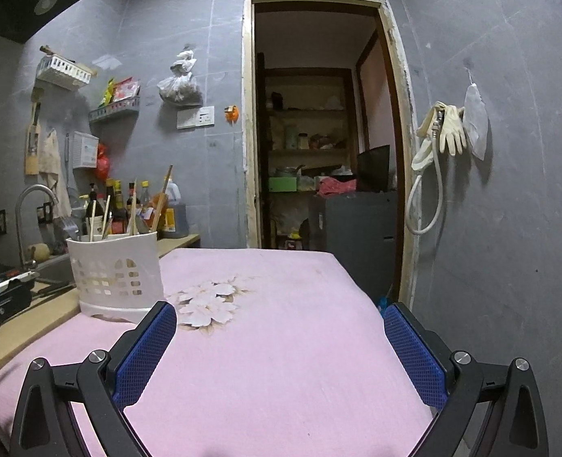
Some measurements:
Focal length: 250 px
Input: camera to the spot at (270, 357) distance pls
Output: 9.7 inches.
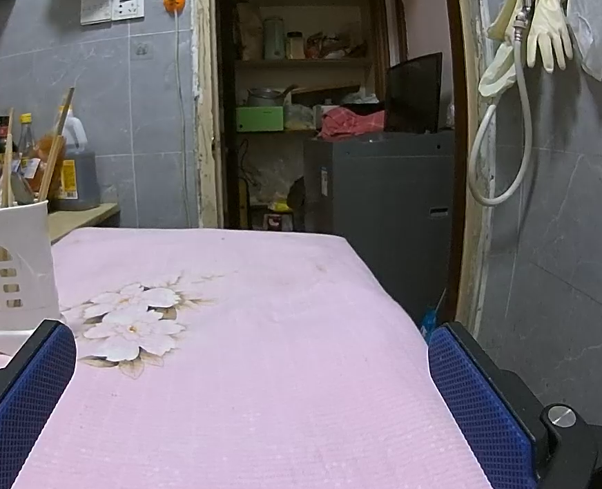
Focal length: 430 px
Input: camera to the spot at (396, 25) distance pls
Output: 76.8 inches.
